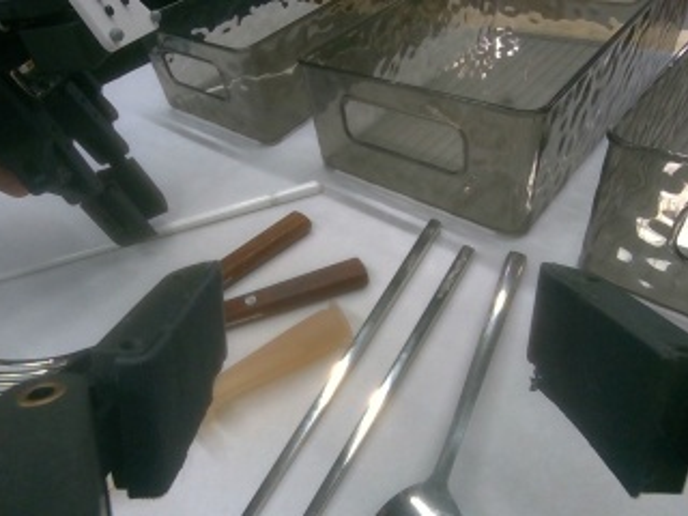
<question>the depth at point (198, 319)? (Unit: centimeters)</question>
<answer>8.2cm</answer>
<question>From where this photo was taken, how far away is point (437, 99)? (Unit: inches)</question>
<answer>9.0in</answer>
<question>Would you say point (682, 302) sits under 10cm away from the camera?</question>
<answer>no</answer>
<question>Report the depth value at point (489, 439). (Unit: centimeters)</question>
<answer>18.4cm</answer>
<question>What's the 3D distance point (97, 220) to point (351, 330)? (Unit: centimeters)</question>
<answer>16.3cm</answer>
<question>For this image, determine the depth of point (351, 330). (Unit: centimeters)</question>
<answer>23.1cm</answer>
